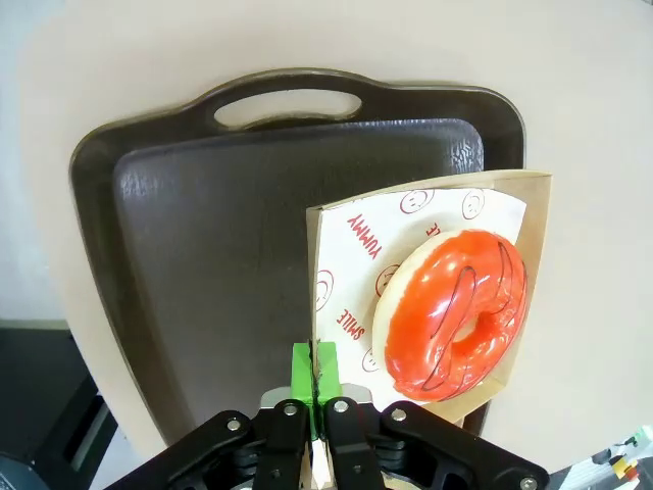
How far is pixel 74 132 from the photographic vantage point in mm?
205

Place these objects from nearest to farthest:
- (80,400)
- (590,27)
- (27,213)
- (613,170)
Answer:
(590,27), (613,170), (80,400), (27,213)

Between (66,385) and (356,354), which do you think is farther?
(66,385)

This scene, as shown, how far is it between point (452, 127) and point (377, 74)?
0.058m

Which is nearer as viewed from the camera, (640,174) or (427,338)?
(427,338)

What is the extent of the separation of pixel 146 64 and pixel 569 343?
1.379ft

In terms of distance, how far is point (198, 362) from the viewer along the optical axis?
272 mm

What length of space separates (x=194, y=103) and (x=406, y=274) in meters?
0.143

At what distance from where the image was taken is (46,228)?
228 millimetres

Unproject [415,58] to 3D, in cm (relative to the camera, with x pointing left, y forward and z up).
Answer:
(-5.5, 20.4, 11.8)

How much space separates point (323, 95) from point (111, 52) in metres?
0.145

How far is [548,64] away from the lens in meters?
0.205

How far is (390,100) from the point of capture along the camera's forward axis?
0.197 m

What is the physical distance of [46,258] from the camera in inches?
9.34

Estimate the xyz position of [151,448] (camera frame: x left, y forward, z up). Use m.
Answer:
(0.185, 0.320, -0.211)

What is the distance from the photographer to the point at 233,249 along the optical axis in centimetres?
24.0

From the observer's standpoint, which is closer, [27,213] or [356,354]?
[356,354]

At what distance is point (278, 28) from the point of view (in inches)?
7.62

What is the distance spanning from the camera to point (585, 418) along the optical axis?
1.148 feet

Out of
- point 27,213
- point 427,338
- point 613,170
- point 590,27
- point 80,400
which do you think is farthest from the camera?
point 27,213

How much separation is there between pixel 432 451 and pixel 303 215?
0.571 ft

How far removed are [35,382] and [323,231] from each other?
1.268 metres

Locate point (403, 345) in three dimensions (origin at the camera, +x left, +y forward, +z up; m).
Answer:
(-0.031, 0.142, -0.038)
